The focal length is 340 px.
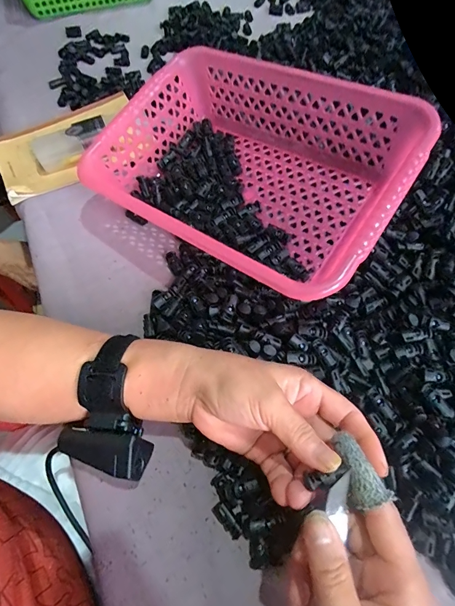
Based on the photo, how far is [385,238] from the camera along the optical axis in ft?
1.141

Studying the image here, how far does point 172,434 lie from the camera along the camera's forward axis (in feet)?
0.999

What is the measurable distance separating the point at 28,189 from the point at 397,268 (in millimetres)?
463

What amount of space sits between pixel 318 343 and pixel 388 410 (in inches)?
3.14

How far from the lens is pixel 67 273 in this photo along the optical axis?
38.7 centimetres

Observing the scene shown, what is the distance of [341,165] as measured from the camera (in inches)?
15.22

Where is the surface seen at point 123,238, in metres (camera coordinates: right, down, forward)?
(-0.123, -0.077, 0.409)

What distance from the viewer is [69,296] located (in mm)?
374

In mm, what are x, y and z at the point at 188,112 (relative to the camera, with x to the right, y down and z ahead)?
(-50, -245, 440)

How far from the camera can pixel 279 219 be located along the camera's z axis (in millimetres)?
378

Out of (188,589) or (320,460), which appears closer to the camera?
(320,460)

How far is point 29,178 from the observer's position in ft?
1.532

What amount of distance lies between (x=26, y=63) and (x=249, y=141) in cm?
49.4

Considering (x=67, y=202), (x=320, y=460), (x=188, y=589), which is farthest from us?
(x=67, y=202)

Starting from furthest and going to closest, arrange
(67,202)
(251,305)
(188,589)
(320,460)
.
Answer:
(67,202) → (251,305) → (188,589) → (320,460)

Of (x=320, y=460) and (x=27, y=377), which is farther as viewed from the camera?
(x=27, y=377)

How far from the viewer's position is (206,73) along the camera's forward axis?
414 millimetres

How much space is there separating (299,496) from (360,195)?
0.297 m

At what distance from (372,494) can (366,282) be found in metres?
0.203

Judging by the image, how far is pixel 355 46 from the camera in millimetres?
445

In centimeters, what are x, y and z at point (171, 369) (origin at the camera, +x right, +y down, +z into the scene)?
(-4.1, 4.9, 25.4)

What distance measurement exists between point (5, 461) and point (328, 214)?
0.441m

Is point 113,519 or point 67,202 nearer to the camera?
point 113,519
